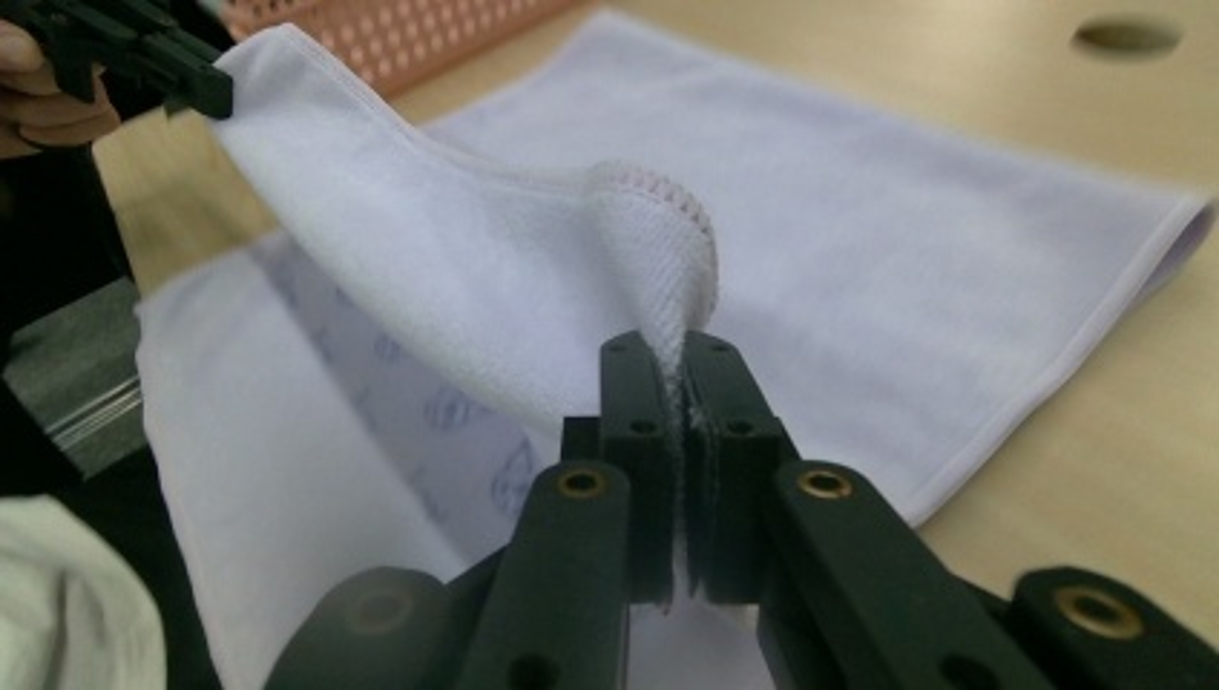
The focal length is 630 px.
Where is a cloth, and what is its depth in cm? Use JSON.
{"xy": [941, 260], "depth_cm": 26.8}
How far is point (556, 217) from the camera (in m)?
0.153
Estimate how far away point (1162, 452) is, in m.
0.198
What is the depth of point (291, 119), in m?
0.268
